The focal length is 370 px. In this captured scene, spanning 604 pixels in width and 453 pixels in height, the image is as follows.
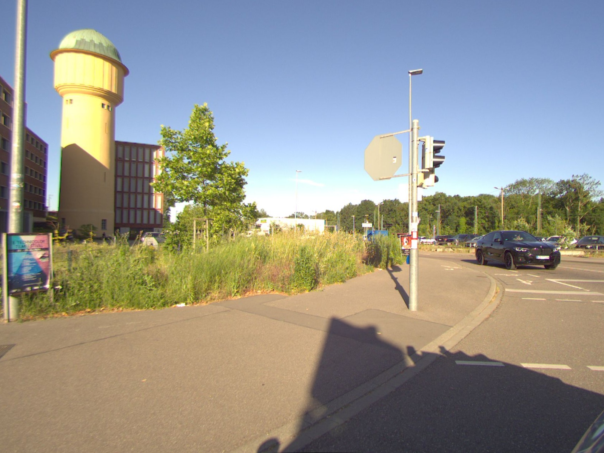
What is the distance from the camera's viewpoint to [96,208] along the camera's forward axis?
228 ft

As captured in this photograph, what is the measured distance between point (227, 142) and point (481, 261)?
13.7m

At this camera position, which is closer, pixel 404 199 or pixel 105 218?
pixel 404 199

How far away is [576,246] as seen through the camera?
94.7 ft

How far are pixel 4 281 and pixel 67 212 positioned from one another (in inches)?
2846

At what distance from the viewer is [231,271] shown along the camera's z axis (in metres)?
8.00

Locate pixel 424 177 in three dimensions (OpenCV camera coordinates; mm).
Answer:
(2303, -877, 6919)

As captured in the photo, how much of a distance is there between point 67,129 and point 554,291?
3084 inches

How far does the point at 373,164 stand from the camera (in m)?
7.59

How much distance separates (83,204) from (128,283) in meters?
70.9

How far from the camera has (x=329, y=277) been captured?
374 inches

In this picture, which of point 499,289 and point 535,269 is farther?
point 535,269

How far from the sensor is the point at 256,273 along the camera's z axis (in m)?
8.48

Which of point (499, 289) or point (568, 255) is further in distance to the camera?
point (568, 255)

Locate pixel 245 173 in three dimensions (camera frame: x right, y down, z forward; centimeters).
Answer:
(-232, -212, 1573)

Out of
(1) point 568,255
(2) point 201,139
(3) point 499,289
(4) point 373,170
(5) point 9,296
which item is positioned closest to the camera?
(5) point 9,296

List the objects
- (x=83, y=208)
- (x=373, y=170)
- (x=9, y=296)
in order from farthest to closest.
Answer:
(x=83, y=208)
(x=373, y=170)
(x=9, y=296)

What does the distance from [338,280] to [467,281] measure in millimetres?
3507

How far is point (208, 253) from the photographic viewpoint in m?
8.45

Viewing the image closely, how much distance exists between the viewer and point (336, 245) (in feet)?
38.5

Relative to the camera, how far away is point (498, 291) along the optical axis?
8770mm

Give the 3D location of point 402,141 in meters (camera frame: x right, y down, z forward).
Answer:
(1.93, -1.57, 7.08)

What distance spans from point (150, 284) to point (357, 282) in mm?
4856
